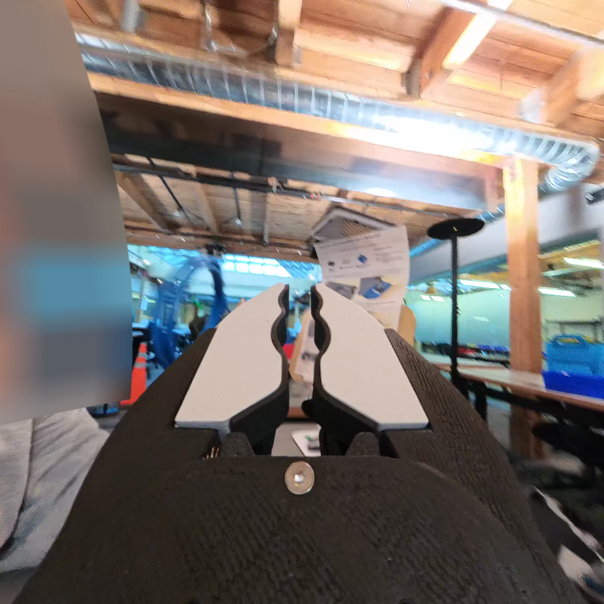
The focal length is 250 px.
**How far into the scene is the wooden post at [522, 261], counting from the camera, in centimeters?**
243.3

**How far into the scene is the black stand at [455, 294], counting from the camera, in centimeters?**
200.3

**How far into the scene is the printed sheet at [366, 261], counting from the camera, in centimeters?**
72.4

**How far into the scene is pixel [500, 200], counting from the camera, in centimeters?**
284.8

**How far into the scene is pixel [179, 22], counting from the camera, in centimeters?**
203.1

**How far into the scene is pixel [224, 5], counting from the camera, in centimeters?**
193.1

